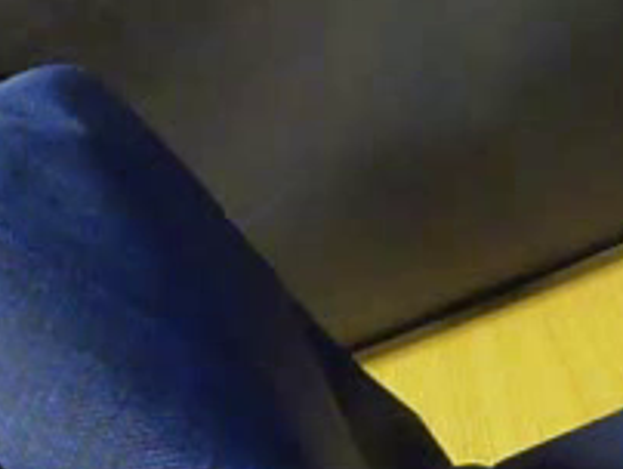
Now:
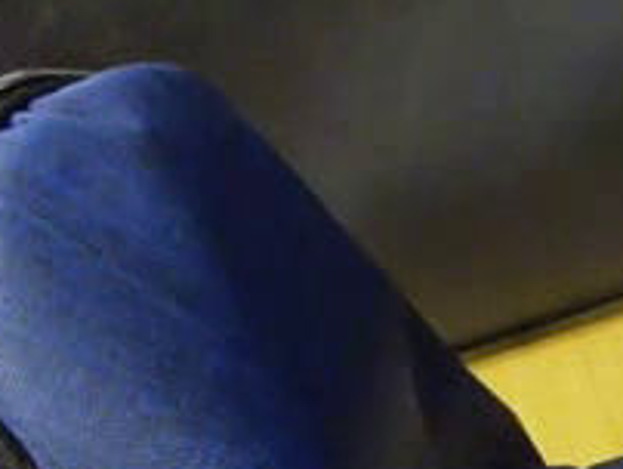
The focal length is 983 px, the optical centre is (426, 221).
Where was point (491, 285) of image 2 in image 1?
[449, 255]
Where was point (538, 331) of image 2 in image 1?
[502, 298]
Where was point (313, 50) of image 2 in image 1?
[235, 30]
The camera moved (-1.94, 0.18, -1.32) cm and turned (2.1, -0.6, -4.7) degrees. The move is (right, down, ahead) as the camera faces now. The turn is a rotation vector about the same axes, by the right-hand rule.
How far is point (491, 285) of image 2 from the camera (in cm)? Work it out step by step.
In image 1: (449, 255)
Lens distortion: too large to triangulate
Depth ≈ 50.8 cm
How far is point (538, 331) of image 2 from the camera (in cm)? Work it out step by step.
In image 1: (502, 298)
Lens distortion: too large to triangulate
Depth ≈ 53.4 cm
